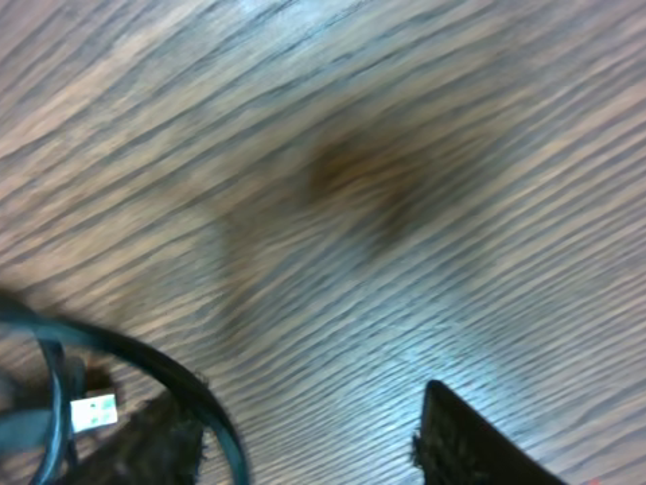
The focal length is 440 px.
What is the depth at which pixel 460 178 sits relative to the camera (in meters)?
0.12

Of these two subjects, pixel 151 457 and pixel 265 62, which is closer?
pixel 151 457

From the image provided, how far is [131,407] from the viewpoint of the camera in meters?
0.15

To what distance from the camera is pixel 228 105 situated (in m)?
0.12

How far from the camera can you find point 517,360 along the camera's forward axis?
139 millimetres

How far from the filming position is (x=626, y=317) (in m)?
0.13

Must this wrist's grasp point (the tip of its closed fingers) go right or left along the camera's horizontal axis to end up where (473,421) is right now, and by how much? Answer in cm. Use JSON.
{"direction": "right", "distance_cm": 2.6}

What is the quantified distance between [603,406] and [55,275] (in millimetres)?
181

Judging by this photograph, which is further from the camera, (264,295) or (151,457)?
(264,295)

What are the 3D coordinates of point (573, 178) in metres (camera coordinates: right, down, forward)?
(0.070, -0.018, 0.121)

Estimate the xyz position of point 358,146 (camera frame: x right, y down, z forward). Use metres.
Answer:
(0.010, -0.027, 0.120)

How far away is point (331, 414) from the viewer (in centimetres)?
14.7

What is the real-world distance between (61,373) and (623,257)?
0.595 feet

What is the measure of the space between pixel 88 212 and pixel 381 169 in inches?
3.43

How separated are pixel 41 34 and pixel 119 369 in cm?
10.3

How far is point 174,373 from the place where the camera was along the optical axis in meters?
0.14

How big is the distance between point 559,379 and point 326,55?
122mm

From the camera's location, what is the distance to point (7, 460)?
158mm

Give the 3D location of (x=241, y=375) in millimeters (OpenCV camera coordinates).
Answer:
(-27, 44, 144)

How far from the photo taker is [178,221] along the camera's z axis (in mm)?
129

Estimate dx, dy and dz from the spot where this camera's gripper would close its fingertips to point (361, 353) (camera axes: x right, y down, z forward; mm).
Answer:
(13, 1, 45)

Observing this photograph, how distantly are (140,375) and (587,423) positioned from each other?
0.492 feet

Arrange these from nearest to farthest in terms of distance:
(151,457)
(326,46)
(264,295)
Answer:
(151,457) → (326,46) → (264,295)

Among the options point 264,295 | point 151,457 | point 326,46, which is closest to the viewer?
point 151,457

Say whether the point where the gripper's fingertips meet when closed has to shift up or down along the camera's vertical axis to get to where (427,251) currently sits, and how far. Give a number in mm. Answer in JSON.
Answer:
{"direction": "up", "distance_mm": 32}

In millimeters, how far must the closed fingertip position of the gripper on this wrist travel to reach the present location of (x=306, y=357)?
46

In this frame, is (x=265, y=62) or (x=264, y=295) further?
(x=264, y=295)
